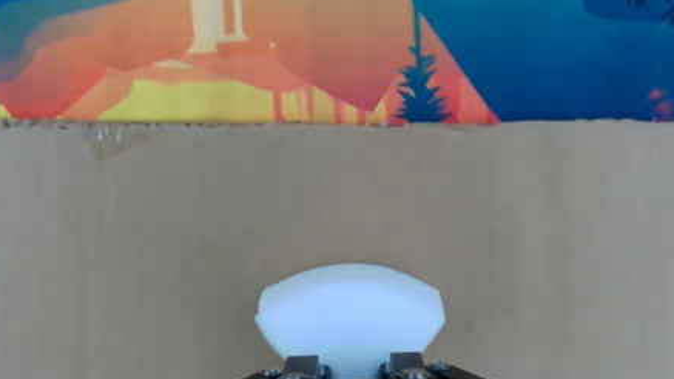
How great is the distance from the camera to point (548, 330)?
0.283 metres

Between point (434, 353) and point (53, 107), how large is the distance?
18.3 centimetres

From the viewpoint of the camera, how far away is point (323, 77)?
28.0 centimetres

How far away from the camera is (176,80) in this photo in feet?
0.921

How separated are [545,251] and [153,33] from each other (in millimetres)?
180

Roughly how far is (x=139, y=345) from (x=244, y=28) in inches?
5.29

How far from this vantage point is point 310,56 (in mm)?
280

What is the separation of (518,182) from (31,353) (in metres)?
0.208

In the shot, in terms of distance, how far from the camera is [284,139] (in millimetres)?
280

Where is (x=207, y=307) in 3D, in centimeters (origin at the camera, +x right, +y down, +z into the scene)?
(-5.2, 4.8, 28.3)

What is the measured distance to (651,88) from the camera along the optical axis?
27.9 cm

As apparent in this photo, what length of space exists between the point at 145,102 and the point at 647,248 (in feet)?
0.692

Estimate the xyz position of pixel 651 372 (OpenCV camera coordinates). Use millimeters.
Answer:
(129, 75, 283)

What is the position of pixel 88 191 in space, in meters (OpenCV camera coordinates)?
(-0.099, 0.001, 0.282)

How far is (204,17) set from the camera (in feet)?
0.917

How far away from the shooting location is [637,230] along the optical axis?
0.281 meters

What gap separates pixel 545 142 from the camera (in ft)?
0.917

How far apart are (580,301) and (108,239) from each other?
0.632 feet
